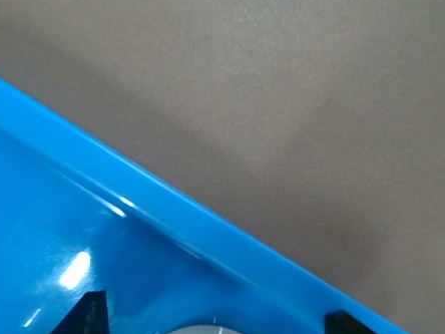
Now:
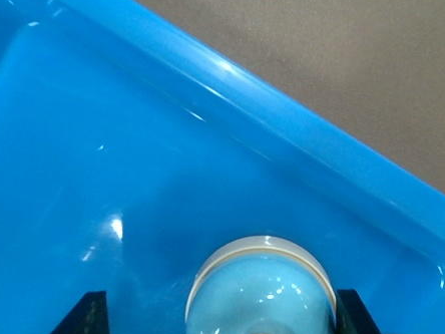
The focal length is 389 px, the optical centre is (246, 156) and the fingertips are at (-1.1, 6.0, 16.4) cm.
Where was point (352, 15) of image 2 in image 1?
[288, 107]
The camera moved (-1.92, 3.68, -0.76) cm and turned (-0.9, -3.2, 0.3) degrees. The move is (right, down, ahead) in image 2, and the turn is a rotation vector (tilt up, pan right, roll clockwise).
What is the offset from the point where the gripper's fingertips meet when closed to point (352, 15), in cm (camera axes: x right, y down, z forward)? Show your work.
Match in image 1: (288, 107)
Lens distortion: small
Corrected for the turn = (288, 107) rotated by (0.9, 3.2, -0.3) degrees = (310, 100)
Disparity in y = 100 - 15 = 85 px
Pixels from centre = 100 - 156 = -56 px
Depth = (focal length · move down - pixels from centre · move ahead) / disparity = (389 · 3.68 - (-56) · (-0.76)) / 85 = (1431.52 - 42.56) / 85 = 1388.96 / 85 = 16.3 cm
Right of the camera = (x - centre x) · depth / focal length = (352 - 246) · 16.3 / 389 = 4.4 cm
Down from the camera = (y - centre y) · depth / focal length = (15 - 156) · 16.3 / 389 = -5.9 cm
From the fingertips = (right, down, depth) - fingertips = (4.4, -5.9, 16.3) - (-1.1, 6.0, 16.4) = (5.5, -11.9, -0.1) cm
Between the fingers? no
